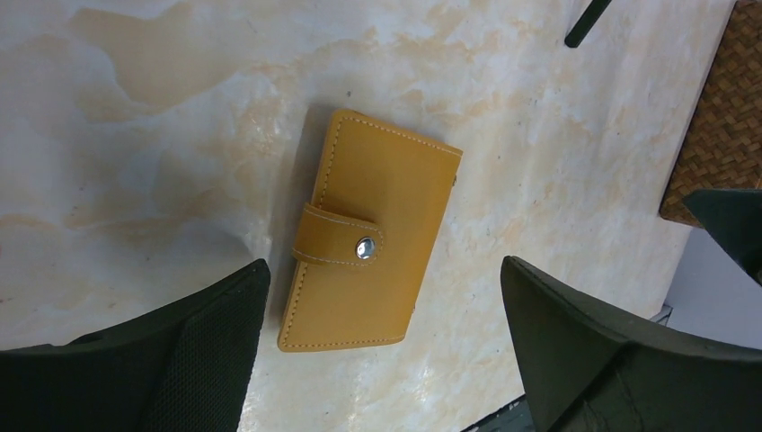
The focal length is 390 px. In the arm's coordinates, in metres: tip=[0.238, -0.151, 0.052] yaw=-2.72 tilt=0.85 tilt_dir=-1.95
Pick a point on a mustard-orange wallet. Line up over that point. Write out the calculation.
Mustard-orange wallet: at (374, 211)
Going straight down, the gripper lands at: (358, 251)
Error right in the picture ≈ 0.012 m
Error up in the picture ≈ 0.014 m
Picture right, in the arm's axes = (cos(yaw), sin(yaw)) = (cos(-2.72), sin(-2.72)) = (-0.912, -0.409)
Picture up, in the arm's axes = (-sin(yaw), cos(yaw)) = (0.409, -0.912)
Move = error right × picture right + error up × picture up = 0.012 × (-0.912, -0.409) + 0.014 × (0.409, -0.912) = (-0.005, -0.018) m
Target = tip + move = (0.238, -0.151) + (-0.005, -0.018) = (0.233, -0.169) m
Length of the move = √((-0.005)² + (-0.018)²) = 0.019 m
Lined up already (within 0.02 m)? 0.019 < 0.02, so yes
